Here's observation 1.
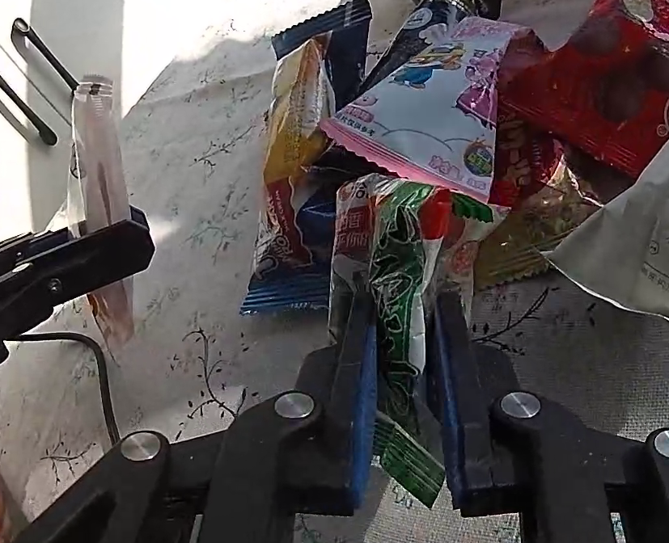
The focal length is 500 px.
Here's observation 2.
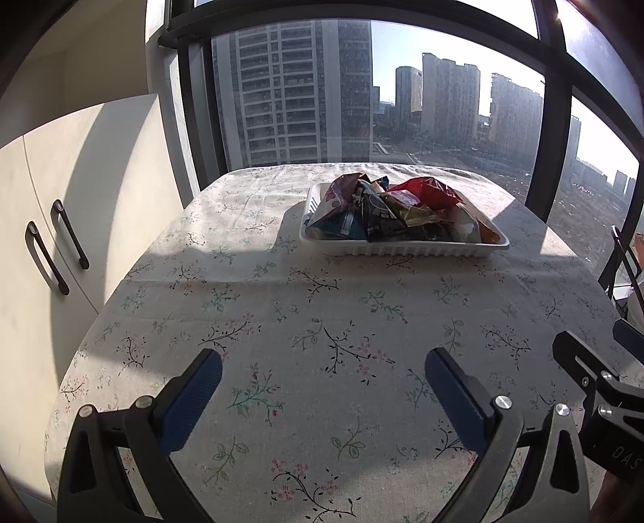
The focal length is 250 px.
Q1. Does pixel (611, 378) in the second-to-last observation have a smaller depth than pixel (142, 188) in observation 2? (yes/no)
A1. yes

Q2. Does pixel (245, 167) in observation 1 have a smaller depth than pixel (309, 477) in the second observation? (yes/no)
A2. no

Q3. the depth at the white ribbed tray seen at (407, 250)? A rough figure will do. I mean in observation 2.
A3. roughly 254 mm

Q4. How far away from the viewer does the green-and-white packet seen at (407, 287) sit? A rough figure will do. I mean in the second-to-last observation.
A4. roughly 104 mm

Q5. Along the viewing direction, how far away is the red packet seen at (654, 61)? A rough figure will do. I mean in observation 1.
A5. roughly 124 mm

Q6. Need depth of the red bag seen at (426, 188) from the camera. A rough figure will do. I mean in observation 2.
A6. roughly 272 mm

